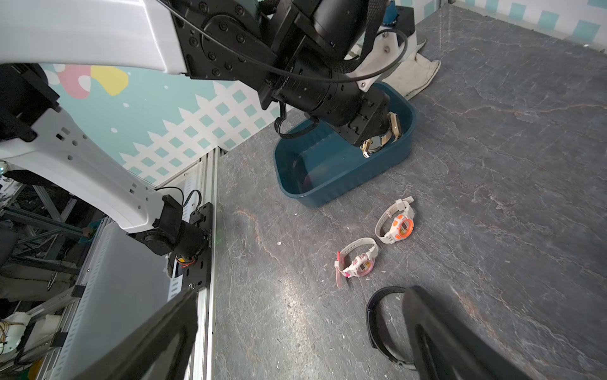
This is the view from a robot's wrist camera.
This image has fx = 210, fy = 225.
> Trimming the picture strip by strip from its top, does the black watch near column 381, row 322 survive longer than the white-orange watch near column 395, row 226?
yes
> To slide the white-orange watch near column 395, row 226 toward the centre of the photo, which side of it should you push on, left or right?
right
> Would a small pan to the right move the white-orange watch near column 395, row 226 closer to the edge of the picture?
no
